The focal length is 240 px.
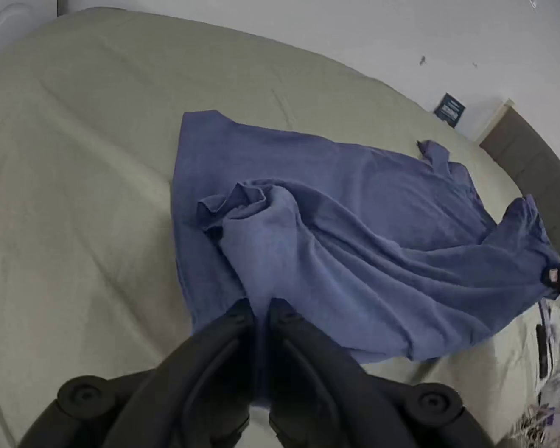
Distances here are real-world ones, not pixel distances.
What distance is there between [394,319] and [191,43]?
2.075 feet

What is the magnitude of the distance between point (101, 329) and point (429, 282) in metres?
0.310

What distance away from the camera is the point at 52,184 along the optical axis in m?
0.156

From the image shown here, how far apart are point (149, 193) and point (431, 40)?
45.57 inches

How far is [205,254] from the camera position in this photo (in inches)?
6.89

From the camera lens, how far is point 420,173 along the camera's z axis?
379mm

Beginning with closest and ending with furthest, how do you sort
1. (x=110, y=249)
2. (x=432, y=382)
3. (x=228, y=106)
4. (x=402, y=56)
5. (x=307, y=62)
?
(x=110, y=249)
(x=432, y=382)
(x=228, y=106)
(x=307, y=62)
(x=402, y=56)

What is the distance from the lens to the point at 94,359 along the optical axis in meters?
0.114

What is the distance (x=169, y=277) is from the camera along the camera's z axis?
0.166 meters

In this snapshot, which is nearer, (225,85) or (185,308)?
(185,308)

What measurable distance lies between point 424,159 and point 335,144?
0.261 m

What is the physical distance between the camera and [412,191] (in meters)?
0.336

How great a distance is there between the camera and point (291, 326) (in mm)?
85

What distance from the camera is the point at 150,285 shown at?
157 mm

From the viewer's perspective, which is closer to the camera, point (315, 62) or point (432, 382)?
point (432, 382)

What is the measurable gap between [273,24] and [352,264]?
0.904m

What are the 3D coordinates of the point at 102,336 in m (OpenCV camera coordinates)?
(-0.120, 0.082, 0.125)

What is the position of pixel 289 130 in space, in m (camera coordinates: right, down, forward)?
(0.014, -0.132, 0.324)

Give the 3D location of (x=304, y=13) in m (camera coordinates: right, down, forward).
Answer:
(0.106, -0.759, 0.648)

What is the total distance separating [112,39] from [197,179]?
48.2cm

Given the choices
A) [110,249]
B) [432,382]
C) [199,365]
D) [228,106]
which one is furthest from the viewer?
[228,106]

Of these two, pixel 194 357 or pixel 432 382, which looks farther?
pixel 432 382

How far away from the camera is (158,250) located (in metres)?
0.173
